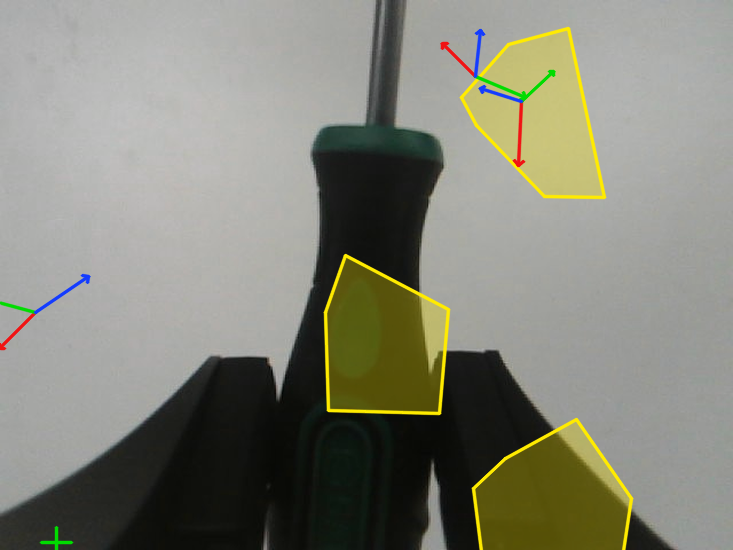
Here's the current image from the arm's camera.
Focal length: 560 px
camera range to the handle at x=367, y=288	4.0 inches
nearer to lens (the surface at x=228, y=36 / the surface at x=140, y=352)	the surface at x=140, y=352
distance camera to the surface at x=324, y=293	4.0 inches
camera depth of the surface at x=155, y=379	11.5 inches
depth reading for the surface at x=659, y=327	12.9 inches
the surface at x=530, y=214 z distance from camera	13.3 inches
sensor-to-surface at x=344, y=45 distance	13.8 inches
